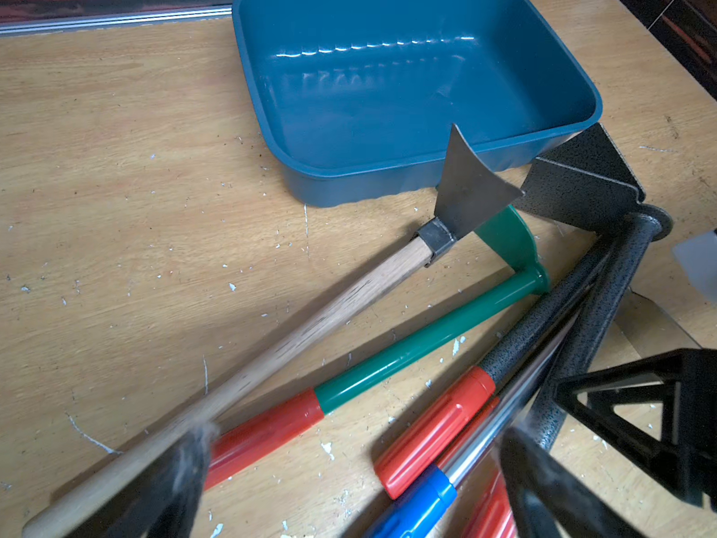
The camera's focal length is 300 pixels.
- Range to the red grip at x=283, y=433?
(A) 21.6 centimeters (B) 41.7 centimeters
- (A)
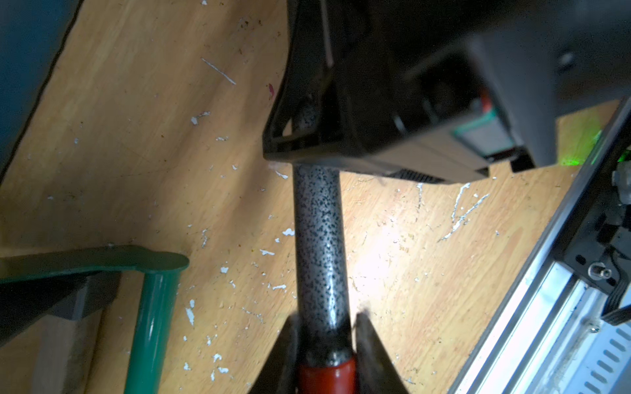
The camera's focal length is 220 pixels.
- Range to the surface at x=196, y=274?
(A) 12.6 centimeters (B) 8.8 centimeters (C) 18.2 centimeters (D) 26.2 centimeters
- (C)
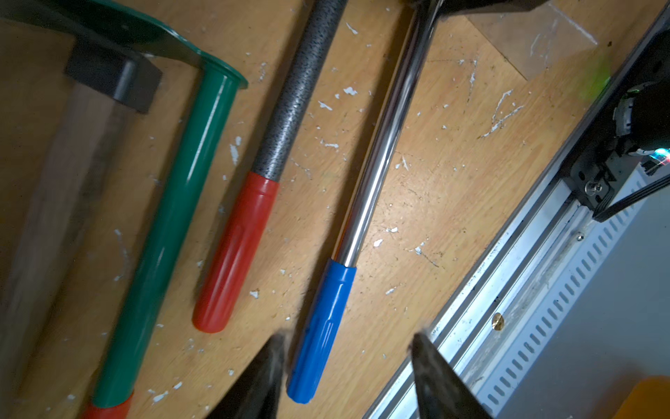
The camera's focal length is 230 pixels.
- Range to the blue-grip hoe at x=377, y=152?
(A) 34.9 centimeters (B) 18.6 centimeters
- (B)
